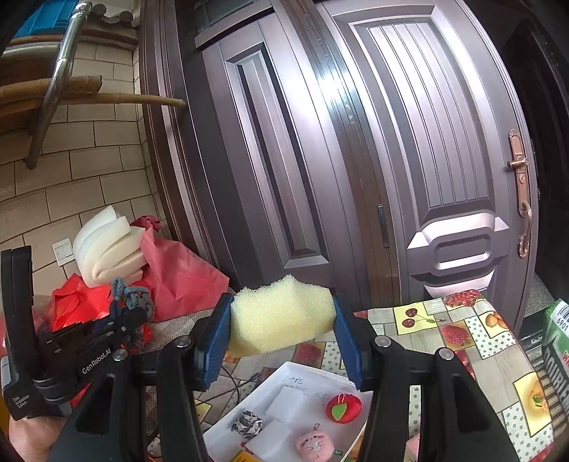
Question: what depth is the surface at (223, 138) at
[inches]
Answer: The surface at (223, 138) appears at a camera distance of 37.1 inches.

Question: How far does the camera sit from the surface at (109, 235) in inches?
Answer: Judging by eye, the surface at (109, 235) is 20.0 inches from the camera.

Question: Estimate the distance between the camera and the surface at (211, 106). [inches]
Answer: Judging by eye, the surface at (211, 106) is 35.4 inches from the camera.

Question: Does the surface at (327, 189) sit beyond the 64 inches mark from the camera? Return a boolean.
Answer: False

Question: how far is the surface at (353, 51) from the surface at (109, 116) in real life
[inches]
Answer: The surface at (353, 51) lies at a distance from the surface at (109, 116) of about 44.2 inches.

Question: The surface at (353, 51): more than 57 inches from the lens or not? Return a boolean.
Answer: False

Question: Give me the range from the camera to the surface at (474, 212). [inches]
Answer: The depth of the surface at (474, 212) is 25.8 inches.

